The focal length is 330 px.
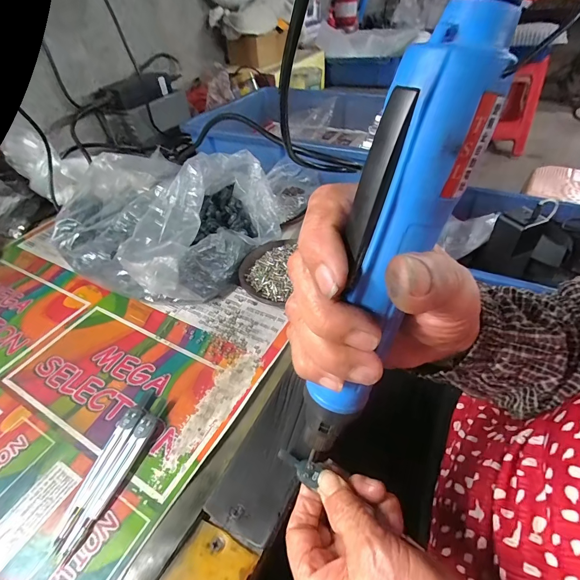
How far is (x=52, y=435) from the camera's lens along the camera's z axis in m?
0.275

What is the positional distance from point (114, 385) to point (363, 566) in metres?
0.247

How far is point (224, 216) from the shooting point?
1.461 ft

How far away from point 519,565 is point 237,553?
0.562ft

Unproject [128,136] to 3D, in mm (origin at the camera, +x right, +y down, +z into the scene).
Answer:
(-315, -298, 645)

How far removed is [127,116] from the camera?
61.0 cm

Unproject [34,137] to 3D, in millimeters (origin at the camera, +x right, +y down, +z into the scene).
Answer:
(-373, -223, 486)

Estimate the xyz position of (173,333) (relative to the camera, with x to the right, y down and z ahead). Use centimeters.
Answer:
(-12.2, 4.5, 34.7)

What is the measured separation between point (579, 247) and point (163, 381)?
0.711 m

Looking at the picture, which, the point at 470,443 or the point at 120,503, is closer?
the point at 120,503

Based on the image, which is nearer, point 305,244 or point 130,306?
point 305,244

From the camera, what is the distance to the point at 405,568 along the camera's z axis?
0.543 ft

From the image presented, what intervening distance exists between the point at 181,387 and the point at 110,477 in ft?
0.266

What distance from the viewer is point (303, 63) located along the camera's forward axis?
957 mm

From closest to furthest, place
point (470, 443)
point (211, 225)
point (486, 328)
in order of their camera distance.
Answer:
point (486, 328) < point (470, 443) < point (211, 225)

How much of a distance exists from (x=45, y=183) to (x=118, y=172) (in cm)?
13.4

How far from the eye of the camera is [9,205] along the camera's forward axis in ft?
1.652

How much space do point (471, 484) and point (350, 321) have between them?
9.93 inches

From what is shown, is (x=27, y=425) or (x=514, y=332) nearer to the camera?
(x=514, y=332)

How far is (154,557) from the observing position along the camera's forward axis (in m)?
0.205

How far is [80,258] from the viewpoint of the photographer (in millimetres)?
406

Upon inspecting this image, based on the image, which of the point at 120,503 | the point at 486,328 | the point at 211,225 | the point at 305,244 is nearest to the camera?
the point at 305,244

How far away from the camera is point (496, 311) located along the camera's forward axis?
7.74 inches
